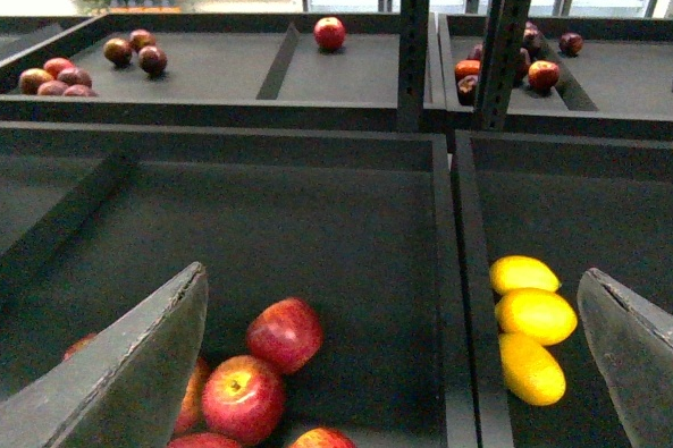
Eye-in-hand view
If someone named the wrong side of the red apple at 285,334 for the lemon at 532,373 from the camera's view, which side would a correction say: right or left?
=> Right
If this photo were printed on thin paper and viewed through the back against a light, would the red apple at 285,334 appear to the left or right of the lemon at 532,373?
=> Right
